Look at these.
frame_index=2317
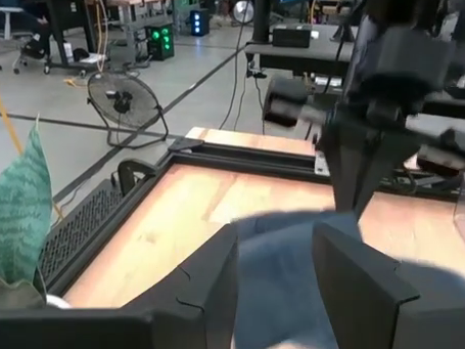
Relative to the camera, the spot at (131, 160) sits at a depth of 62 cm.
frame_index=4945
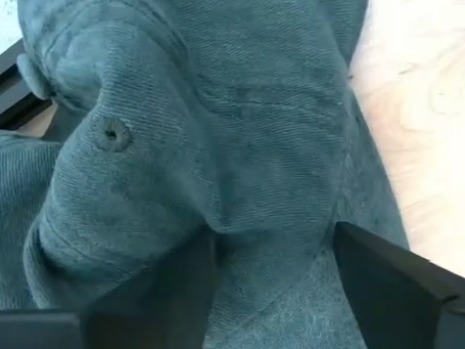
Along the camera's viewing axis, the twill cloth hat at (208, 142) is 9 cm out.
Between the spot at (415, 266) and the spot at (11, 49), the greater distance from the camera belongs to the spot at (11, 49).
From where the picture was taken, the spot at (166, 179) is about 9 cm away.
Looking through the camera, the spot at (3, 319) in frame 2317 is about 4 cm away.
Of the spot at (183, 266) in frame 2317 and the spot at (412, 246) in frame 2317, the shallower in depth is the spot at (183, 266) in frame 2317.
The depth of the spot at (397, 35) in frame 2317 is 22 cm.
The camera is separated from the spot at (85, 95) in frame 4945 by 9 cm.
